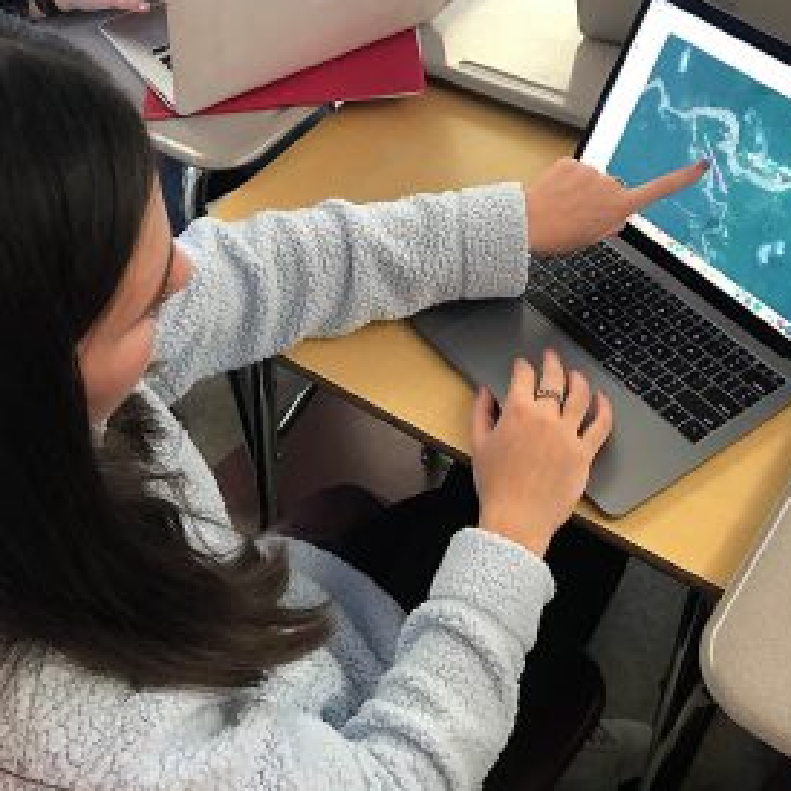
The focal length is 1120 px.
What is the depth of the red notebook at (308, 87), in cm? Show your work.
Edge pixels: (148, 119), (421, 60)
Physical size ≈ 30.6 cm
Size in pixels = √((421 - 148)² + (119 - 60)²) = 279 px
Depth = focal length · physical size / size in pixels = 1120 · 30.6 / 279 = 122.8 cm
